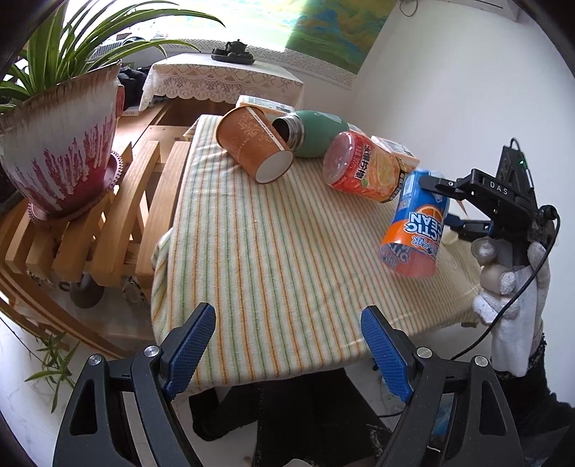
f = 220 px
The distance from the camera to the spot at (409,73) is 100.5cm.
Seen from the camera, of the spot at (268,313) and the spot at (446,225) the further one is the spot at (446,225).
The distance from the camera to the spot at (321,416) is 32.0cm.
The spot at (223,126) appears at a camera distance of 23.4cm.
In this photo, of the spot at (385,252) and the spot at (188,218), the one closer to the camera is the spot at (188,218).
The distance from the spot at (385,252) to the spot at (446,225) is 12.1cm.
